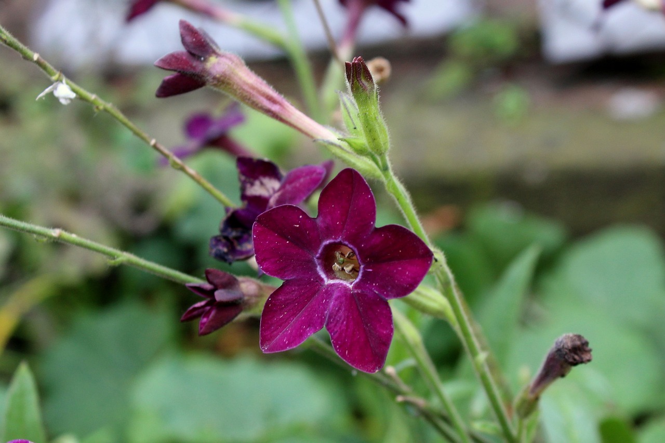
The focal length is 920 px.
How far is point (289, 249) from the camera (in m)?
0.212
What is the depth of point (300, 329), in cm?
20.5
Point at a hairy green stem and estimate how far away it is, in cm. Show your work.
Position in the image: (429, 371)
Opposite edges: (394, 309), (467, 442)
Span in pixels = √((467 − 394)² + (442 − 309)²) = 152 px
Actual span ≈ 3.9 cm
Distance from the camera = focal length × actual span ÷ span in pixels = 920 × 3.9 ÷ 152 = 23.6 cm
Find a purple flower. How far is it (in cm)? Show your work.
Position in the image: (337, 272)
Opposite edges: (337, 352), (339, 173)
Span in pixels = √((339 − 337)² + (352 − 173)²) = 179 px
Actual span ≈ 4.1 cm
Distance from the camera = focal length × actual span ÷ span in pixels = 920 × 4.1 ÷ 179 = 21.1 cm
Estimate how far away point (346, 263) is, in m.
0.222
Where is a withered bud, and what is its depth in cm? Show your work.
Position in the image: (555, 368)
Opposite edges: (517, 412), (582, 336)
Span in pixels = √((582 − 517)² + (412 − 336)²) = 100 px
Actual span ≈ 2.5 cm
Distance from the camera = focal length × actual span ÷ span in pixels = 920 × 2.5 ÷ 100 = 23.0 cm
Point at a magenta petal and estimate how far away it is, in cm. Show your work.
Position in the image: (360, 329)
Opposite edges: (350, 292), (372, 372)
Span in pixels = √((372 − 350)² + (372 − 292)²) = 83 px
Actual span ≈ 1.8 cm
Distance from the camera = focal length × actual span ÷ span in pixels = 920 × 1.8 ÷ 83 = 20.0 cm
